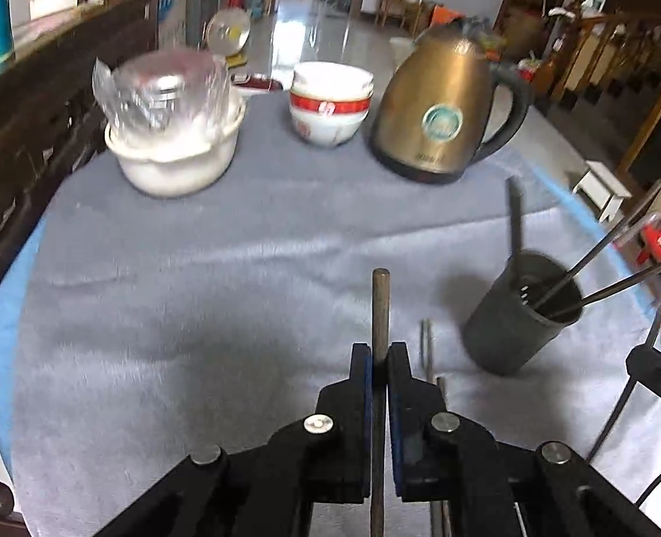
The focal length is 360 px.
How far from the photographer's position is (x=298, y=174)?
468 millimetres

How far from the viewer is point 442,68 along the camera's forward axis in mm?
381

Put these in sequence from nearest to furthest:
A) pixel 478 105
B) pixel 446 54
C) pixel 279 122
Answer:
pixel 446 54 < pixel 478 105 < pixel 279 122

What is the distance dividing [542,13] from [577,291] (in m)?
5.183

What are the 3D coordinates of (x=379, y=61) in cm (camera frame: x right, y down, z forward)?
(36.6, -173.3, 263.0)

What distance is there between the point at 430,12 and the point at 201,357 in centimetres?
450.5

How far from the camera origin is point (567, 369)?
0.317 meters

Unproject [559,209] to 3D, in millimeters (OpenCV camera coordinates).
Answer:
(374, -98, 498)

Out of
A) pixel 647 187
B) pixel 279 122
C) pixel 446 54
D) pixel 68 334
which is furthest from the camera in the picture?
pixel 647 187

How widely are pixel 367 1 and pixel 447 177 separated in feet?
14.388

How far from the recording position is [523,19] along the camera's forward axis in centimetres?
330.9

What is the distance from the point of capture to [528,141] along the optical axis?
2.056 metres

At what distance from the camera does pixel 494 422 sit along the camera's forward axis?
0.280 meters

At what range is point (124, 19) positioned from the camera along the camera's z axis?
0.498 metres

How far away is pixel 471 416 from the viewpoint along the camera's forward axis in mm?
283

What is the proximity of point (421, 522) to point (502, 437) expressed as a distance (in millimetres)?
108

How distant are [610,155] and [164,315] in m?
2.769

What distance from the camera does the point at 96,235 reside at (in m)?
0.361

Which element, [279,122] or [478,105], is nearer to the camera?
[478,105]

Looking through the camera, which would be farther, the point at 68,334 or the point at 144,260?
the point at 144,260

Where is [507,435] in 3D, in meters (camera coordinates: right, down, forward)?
(0.156, 0.154, 0.271)

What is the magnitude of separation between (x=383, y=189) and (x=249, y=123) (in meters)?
0.255

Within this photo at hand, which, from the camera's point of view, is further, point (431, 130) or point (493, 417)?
point (431, 130)
